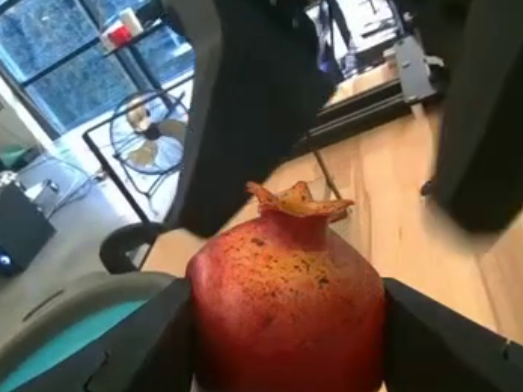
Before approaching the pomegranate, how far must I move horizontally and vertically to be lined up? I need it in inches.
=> Left by 0.1 inches; up by 0.5 inches
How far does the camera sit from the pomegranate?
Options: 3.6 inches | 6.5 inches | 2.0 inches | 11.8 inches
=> 3.6 inches
